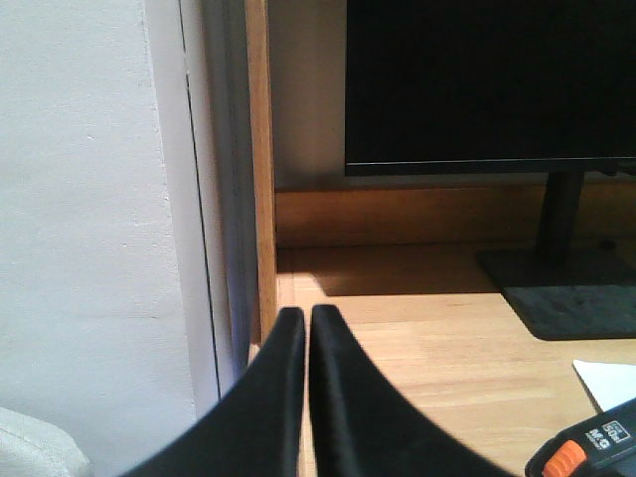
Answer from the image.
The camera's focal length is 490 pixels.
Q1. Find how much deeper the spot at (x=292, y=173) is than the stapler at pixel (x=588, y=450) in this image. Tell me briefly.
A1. Roughly 37.0 cm farther from the camera.

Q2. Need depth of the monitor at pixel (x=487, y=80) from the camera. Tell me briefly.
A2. I'd estimate 44.3 cm.

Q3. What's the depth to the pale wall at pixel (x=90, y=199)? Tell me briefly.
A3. The depth is 38.6 cm.

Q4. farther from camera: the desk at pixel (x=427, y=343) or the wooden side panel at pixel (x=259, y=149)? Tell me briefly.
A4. The desk sits farther back.

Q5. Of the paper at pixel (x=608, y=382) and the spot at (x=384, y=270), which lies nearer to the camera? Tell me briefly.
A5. The paper at pixel (x=608, y=382), by the look of it.

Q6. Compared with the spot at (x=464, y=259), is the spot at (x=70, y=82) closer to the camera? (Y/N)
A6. Y

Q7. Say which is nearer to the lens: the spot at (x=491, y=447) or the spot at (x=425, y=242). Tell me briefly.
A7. Going with the spot at (x=491, y=447).

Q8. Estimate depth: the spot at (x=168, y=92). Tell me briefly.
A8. It's 38.7 cm away.

